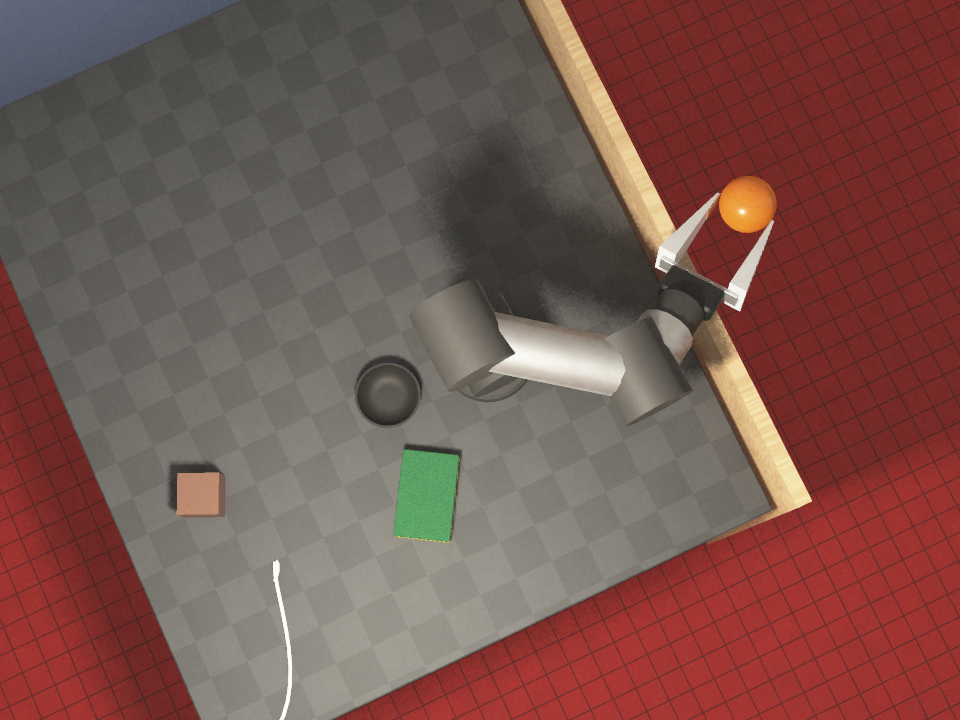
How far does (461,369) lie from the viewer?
1.90 m

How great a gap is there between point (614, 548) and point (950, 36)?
1419mm

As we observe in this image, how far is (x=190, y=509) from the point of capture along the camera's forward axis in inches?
82.83

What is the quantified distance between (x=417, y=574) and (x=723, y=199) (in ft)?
2.02

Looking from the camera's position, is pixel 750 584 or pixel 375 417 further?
pixel 750 584

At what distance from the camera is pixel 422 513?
2125 mm

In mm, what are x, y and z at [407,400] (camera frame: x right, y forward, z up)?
(-95, 2173, -53)

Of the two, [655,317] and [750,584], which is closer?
[655,317]

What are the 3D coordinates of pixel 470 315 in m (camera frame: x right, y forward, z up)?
(-0.011, 1.903, 0.051)

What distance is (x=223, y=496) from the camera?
2.15 meters

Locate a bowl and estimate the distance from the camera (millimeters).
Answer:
(387,395), 2175 millimeters

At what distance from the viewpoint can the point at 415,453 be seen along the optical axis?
2138 mm

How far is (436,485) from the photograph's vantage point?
2.13 metres

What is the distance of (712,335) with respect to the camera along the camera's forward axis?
2.08 m

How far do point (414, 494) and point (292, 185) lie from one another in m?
0.45

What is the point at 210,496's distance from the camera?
2106mm

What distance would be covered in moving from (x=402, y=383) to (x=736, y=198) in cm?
49.2

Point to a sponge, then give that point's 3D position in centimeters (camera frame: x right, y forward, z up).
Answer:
[426, 496], at (-6.9, 212.9, -17.5)

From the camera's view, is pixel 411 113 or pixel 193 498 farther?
pixel 411 113
